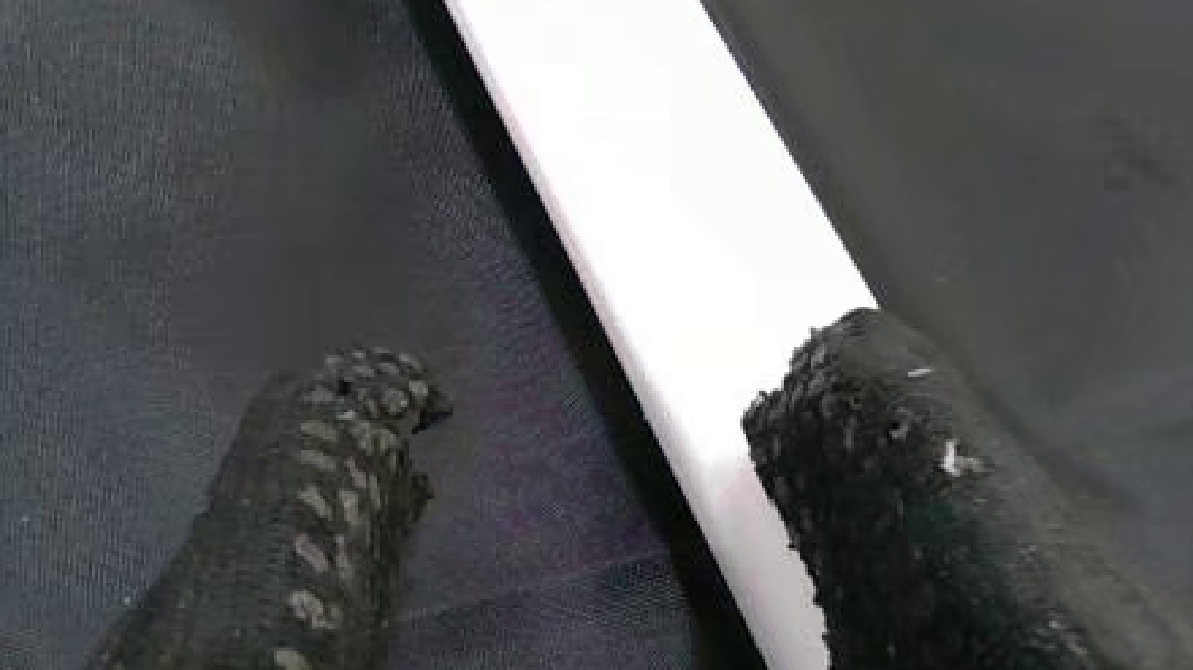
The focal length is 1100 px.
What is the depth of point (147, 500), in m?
0.129
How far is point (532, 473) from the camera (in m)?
0.134
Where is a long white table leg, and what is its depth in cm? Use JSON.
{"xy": [578, 136], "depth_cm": 13.9}
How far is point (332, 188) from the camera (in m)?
0.153
